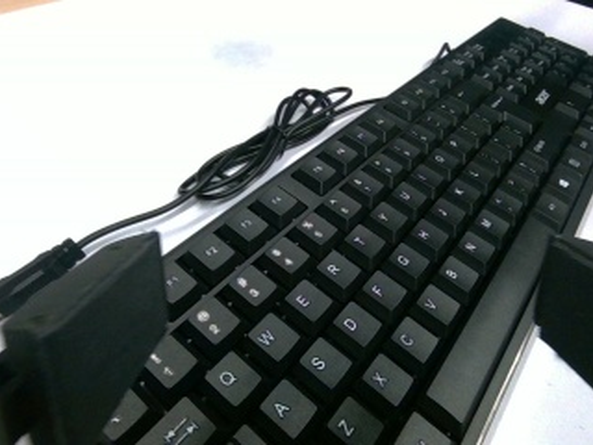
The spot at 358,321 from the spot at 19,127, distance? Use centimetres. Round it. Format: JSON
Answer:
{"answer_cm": 21}
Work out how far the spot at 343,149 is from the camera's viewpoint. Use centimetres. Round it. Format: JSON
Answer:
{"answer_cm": 21}
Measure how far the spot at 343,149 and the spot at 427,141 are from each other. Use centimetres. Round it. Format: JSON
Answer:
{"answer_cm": 5}
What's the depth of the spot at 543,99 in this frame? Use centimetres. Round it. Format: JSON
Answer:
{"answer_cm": 27}
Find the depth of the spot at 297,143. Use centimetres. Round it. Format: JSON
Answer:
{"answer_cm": 24}
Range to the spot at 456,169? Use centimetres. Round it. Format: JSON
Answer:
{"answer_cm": 21}
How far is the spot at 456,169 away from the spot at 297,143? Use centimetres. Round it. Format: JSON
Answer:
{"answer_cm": 9}
